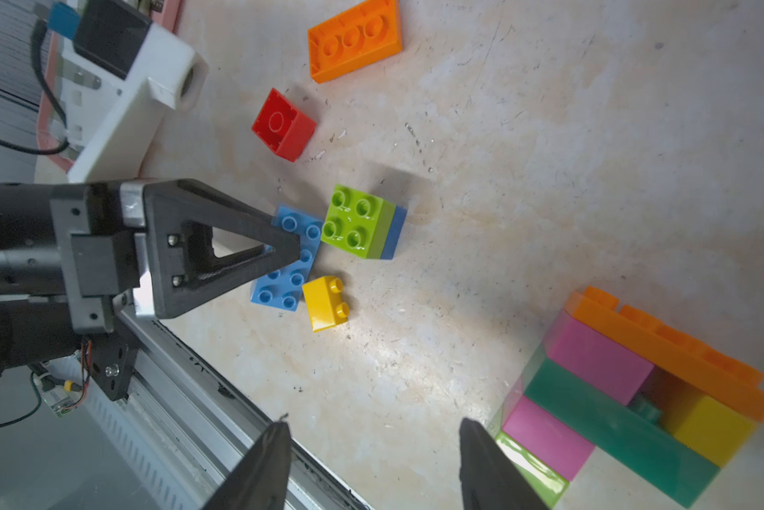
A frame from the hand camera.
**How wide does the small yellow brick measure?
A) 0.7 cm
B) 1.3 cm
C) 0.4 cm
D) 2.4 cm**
D

